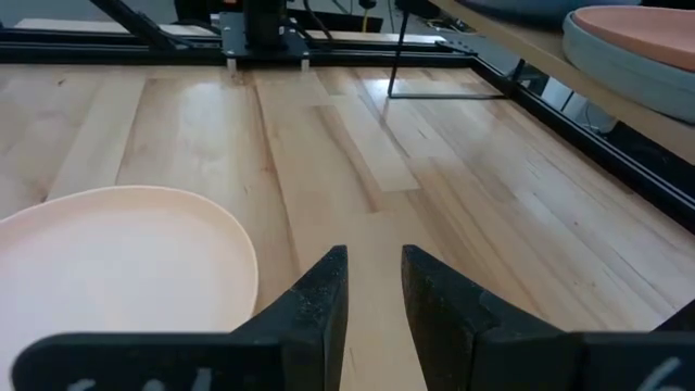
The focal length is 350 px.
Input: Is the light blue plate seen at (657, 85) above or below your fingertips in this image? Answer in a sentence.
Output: In the image, the light blue plate seen at (657, 85) is above the fingertips.
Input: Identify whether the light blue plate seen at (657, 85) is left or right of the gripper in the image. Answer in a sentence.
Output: I'd say right.
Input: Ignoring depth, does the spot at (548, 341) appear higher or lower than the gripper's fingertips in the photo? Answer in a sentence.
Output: In the photo, the spot at (548, 341) appears lower than the gripper's fingertips.
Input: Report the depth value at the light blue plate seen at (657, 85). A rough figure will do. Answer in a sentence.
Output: That's 0.17 metres.
